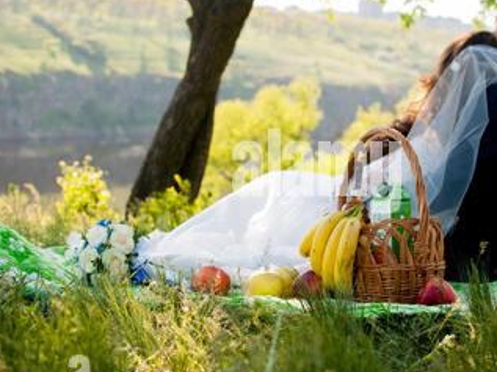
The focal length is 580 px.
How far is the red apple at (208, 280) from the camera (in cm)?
295.5
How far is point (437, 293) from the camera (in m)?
2.657
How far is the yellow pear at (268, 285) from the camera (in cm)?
301.4
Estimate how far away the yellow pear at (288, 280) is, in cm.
310.2
